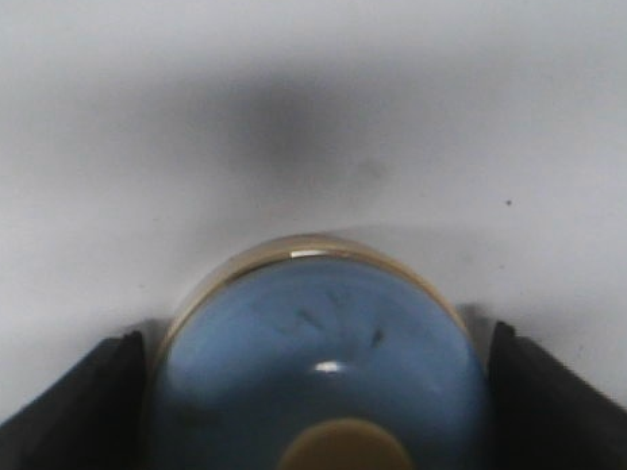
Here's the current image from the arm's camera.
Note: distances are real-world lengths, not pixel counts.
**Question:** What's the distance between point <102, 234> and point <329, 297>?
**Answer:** I get 5.3 centimeters.

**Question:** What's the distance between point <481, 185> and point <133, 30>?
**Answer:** I get 7.4 centimeters.

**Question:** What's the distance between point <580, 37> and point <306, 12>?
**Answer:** I get 5.5 centimeters.

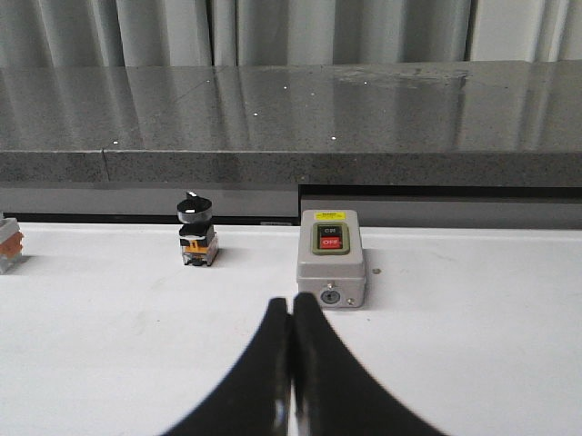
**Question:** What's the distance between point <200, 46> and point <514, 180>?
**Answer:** I get 79.1 centimeters.

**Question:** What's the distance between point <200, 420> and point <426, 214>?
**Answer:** I get 48.8 centimeters.

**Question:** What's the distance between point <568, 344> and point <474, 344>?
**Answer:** I get 7.2 centimeters.

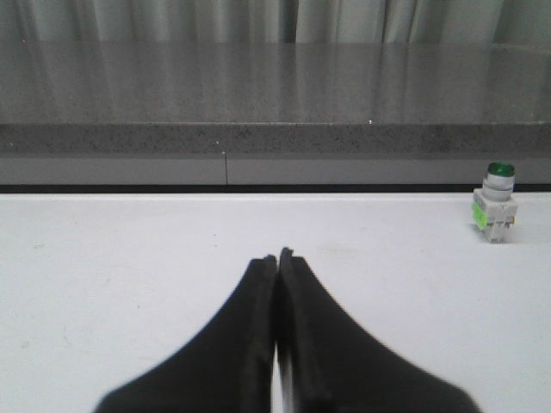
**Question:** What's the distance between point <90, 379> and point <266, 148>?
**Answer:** I get 30.5 centimeters.

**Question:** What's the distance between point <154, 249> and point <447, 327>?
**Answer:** I get 28.1 centimeters.

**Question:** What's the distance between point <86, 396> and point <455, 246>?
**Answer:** I get 35.7 centimeters.

